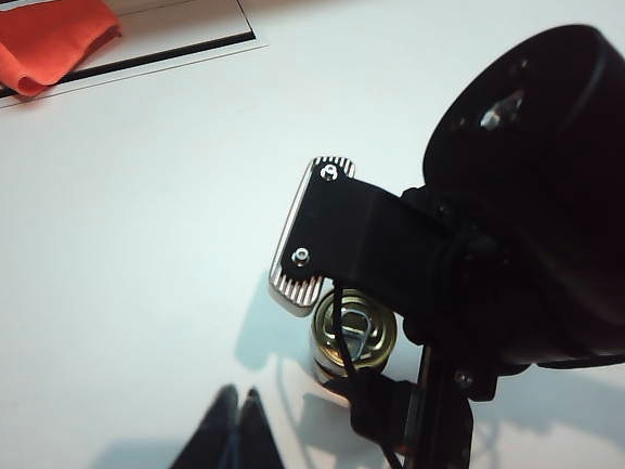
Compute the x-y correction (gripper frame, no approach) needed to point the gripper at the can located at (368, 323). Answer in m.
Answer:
right by 0.059m, down by 0.135m
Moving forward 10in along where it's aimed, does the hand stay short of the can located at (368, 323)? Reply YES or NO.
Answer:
NO
